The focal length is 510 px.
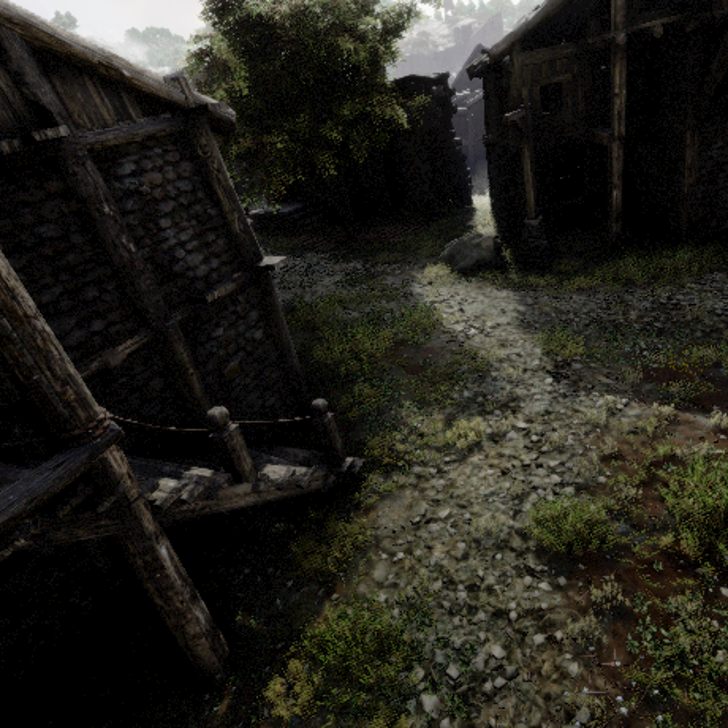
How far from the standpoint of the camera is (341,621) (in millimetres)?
7380

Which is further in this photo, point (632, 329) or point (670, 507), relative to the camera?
point (632, 329)

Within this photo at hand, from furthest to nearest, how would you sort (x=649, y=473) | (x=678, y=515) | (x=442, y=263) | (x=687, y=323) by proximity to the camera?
(x=442, y=263), (x=687, y=323), (x=649, y=473), (x=678, y=515)

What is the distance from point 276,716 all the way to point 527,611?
3.34m

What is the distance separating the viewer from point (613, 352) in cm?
1153

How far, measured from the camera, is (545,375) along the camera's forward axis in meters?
11.2

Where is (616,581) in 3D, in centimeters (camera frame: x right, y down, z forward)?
(344, 292, 674)

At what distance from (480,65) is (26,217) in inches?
644

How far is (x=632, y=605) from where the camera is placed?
642cm

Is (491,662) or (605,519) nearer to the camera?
(491,662)

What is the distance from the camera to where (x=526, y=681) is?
19.8 feet

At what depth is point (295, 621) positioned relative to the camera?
7583 mm

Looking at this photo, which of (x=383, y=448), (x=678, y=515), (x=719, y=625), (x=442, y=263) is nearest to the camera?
(x=719, y=625)

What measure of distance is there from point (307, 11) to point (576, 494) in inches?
652

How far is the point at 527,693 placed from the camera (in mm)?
5926

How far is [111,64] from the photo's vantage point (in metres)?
7.59

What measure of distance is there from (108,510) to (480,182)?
109ft

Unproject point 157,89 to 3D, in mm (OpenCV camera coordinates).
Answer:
(-3272, -4438, 8223)

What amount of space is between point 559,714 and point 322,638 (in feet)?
9.86

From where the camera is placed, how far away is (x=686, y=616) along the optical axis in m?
5.98

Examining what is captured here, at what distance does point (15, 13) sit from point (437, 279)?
41.0ft

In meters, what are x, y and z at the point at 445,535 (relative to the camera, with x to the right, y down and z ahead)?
(1.34, 2.69, 8.15)

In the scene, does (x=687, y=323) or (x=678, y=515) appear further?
(x=687, y=323)
